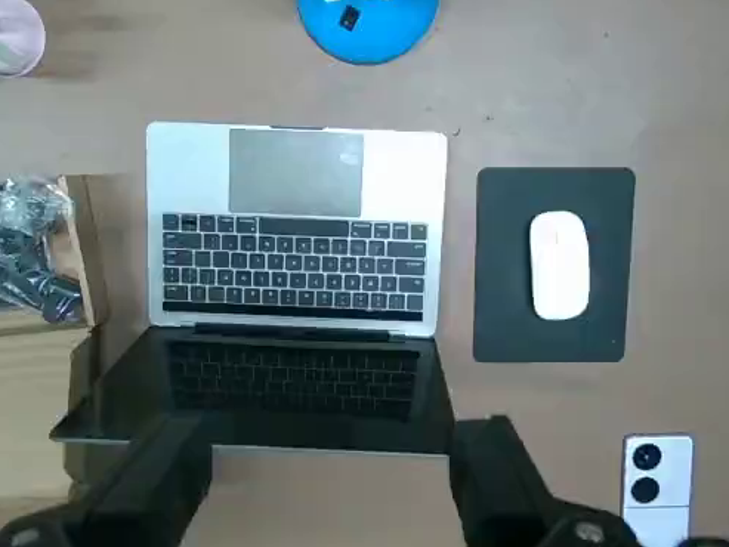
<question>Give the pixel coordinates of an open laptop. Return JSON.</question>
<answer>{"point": [297, 259]}</answer>
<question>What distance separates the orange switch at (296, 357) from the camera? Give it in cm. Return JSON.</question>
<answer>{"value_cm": null}</answer>
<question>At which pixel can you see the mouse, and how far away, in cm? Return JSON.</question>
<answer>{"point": [559, 265], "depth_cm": 57.6}</answer>
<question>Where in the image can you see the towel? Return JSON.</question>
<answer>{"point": null}</answer>
